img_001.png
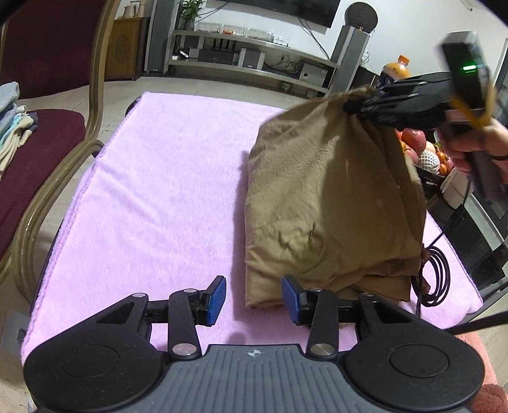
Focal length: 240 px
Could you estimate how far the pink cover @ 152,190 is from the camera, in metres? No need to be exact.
0.28 m.
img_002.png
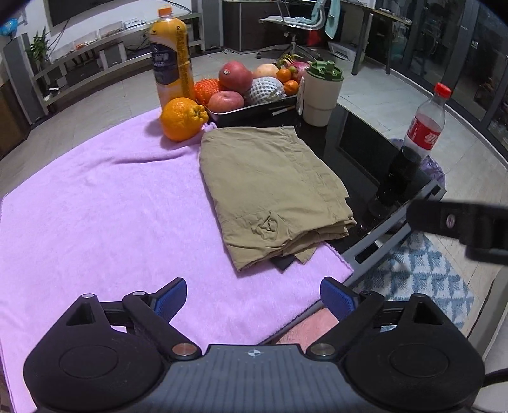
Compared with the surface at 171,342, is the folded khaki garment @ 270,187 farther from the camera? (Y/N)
Y.
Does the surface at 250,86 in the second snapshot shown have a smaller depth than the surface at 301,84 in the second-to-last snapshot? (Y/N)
Y.
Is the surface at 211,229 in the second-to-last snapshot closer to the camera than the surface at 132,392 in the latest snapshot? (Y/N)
N.
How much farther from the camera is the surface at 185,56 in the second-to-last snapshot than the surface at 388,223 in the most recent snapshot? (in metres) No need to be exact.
1.39 m.
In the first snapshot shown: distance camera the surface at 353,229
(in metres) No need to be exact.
0.19 m.
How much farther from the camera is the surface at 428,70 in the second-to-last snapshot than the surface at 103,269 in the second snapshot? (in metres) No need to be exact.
1.59 m.
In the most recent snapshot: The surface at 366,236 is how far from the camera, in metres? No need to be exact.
0.36 m.
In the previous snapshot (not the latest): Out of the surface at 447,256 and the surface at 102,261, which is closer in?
The surface at 102,261.
